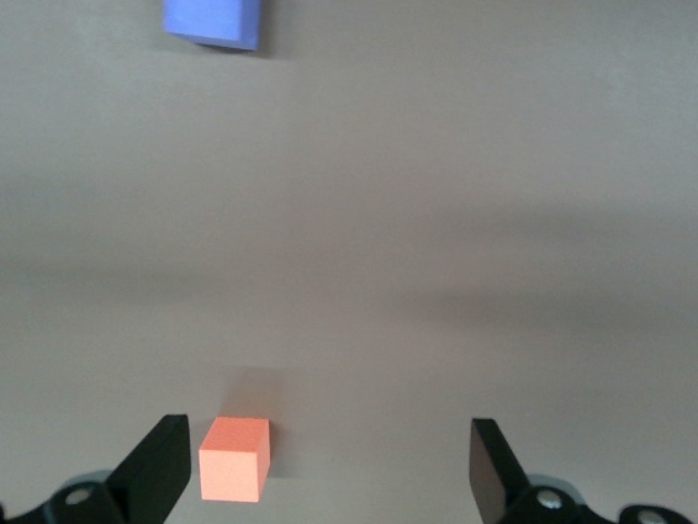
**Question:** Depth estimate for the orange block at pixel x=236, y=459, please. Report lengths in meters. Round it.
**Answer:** 0.50 m

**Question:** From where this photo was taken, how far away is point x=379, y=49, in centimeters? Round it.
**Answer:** 43 cm

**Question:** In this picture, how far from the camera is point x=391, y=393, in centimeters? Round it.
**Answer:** 53 cm

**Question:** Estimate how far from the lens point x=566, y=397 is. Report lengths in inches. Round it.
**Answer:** 21 in

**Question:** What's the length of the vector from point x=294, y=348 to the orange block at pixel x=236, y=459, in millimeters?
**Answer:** 126 mm

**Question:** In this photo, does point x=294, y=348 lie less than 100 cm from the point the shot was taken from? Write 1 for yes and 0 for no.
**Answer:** 1

